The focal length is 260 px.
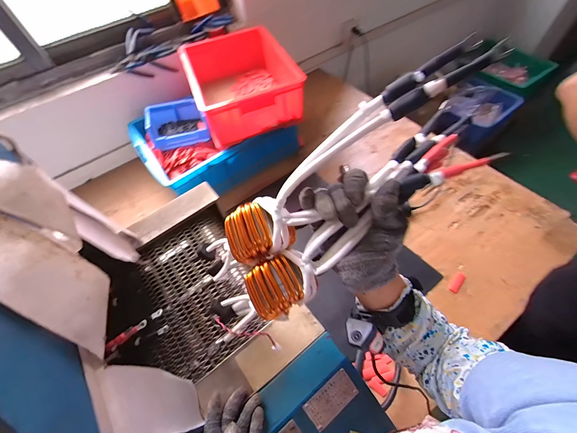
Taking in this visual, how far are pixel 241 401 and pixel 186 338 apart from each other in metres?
0.159

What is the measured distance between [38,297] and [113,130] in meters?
0.926

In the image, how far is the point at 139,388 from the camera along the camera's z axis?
0.942 feet

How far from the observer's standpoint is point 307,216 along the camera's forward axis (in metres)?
0.282

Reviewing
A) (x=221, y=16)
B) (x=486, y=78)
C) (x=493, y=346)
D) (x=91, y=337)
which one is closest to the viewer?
(x=91, y=337)

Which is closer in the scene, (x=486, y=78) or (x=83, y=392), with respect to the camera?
(x=83, y=392)

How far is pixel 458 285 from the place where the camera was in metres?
0.686

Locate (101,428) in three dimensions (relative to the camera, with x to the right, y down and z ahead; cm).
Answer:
(-15.3, 17.4, 21.5)

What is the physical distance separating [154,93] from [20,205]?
2.738 ft

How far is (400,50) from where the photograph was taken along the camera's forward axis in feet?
3.754

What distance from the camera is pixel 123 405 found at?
9.85 inches

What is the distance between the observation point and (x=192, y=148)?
844mm

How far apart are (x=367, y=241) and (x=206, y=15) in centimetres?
106.6

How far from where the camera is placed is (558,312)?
56.5cm

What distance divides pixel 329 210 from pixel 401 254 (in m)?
0.613

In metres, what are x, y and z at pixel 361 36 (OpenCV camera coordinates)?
(0.350, -0.865, 1.264)

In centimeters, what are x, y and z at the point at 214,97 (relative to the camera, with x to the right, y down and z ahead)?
(-26.8, -43.1, 95.2)

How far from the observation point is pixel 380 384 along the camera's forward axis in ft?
1.941

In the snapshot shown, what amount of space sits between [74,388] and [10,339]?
6.5 centimetres

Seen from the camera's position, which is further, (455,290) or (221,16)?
(221,16)

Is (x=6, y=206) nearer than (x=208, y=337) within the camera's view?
Yes

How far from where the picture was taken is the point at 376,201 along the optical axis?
247 millimetres

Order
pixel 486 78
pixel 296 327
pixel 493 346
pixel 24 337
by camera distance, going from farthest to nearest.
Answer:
pixel 486 78 > pixel 296 327 > pixel 493 346 > pixel 24 337
